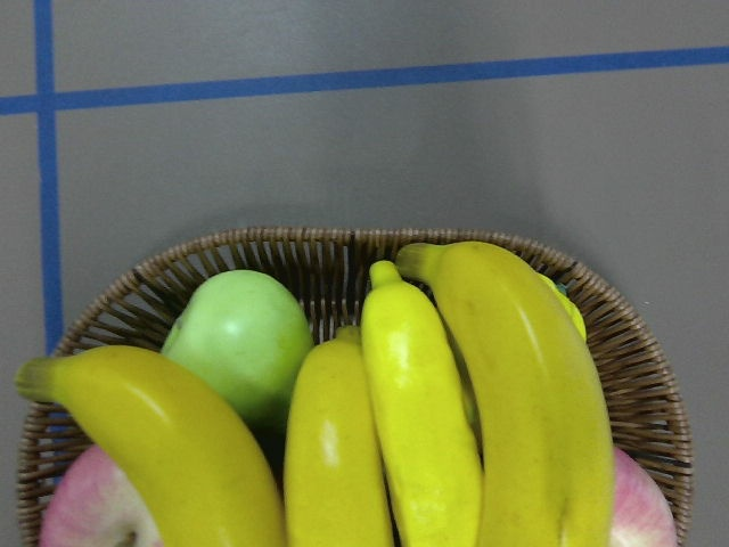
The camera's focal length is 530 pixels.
Question: What's the distance to the green apple from the camera position?
Answer: Somewhere near 0.193 metres.

Question: Say whether the spot at <191, 146> is located less than 0.5 metres from the camera that shot this.
Answer: Yes.

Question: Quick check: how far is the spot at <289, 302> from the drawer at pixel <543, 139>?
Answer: This photo doesn't show any drawer.

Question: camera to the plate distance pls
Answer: I don't see the plate anywhere in the frame.

Question: Give me the depth of the spot at <236, 45>.
Answer: Roughly 0.284 metres.

Question: Report the depth value at the bananas at pixel <416, 409>.
Answer: The camera is 0.136 metres from the bananas at pixel <416, 409>.

